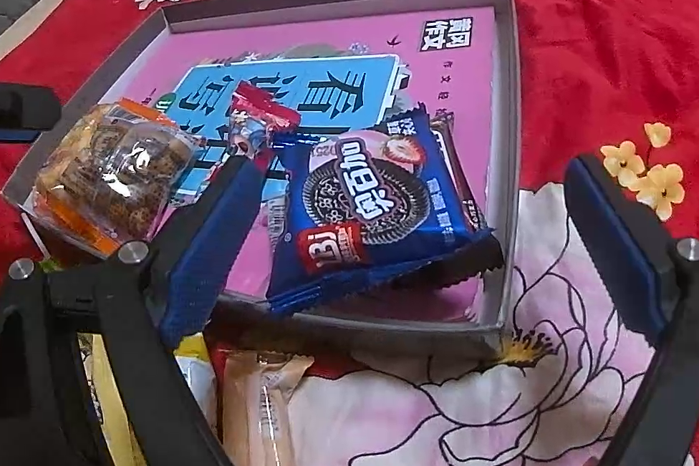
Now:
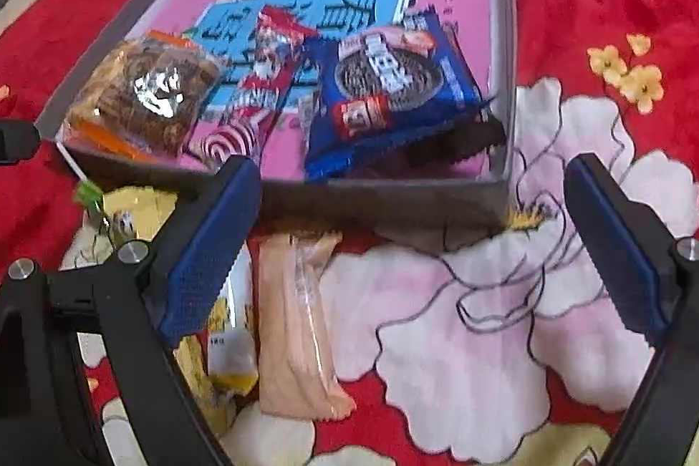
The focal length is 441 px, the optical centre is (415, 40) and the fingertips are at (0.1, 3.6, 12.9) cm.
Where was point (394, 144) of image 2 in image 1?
[369, 283]
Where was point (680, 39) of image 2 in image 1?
out of view
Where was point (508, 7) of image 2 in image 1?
[512, 95]
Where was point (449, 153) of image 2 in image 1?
[436, 280]
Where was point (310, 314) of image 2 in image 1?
[275, 446]
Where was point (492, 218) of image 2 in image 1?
[484, 352]
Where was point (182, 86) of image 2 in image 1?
[150, 167]
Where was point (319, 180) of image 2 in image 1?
[282, 312]
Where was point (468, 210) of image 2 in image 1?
[456, 345]
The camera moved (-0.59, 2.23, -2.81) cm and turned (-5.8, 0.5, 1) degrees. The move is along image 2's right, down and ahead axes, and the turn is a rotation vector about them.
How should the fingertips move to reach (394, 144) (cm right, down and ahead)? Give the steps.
Match in image 1: (369, 283)
Lens distortion: too large to triangulate
Depth ~ 14.7 cm
Right of the camera = (x - centre x) * depth / focal length = (394 - 415) * 14.7 / 441 = -0.7 cm
Down from the camera = (y - centre y) * depth / focal length = (144 - 40) * 14.7 / 441 = 3.5 cm
Offset = (right, down, depth) - fingertips = (-0.7, 3.5, 14.7) - (0.1, 3.6, 12.9) = (-0.8, -0.1, 1.8) cm
Between the fingers? no
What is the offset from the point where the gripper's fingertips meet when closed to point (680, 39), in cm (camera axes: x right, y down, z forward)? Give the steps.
Match in image 1: out of view, so can't triangulate
Depth ~ 20.9 cm
Right of the camera ~ 14.4 cm
Down from the camera ~ -0.1 cm
Offset = (right, down, depth) - fingertips = (14.4, -0.1, 20.9) - (0.1, 3.6, 12.9) = (14.3, -3.7, 8.0) cm
Between the fingers? no
